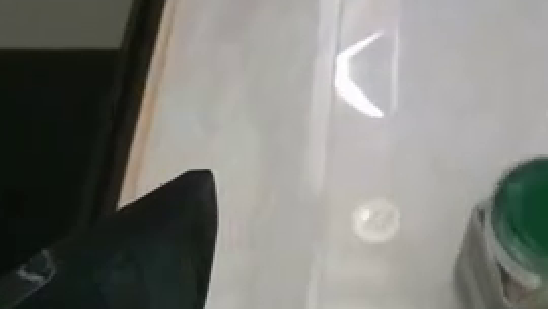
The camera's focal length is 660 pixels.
Point x=74, y=15 sits 155.3 cm from the camera.
The vector from point x=132, y=234 to point x=411, y=218 has a length of 26.8 cm.
Looking at point x=179, y=259 and point x=346, y=159, what sits nearer the lens is point x=179, y=259.
Seen from the camera, point x=411, y=218 lies at a depth of 33.6 cm.
Of point x=67, y=169 and point x=208, y=5, the one farther from the camera is point x=67, y=169.
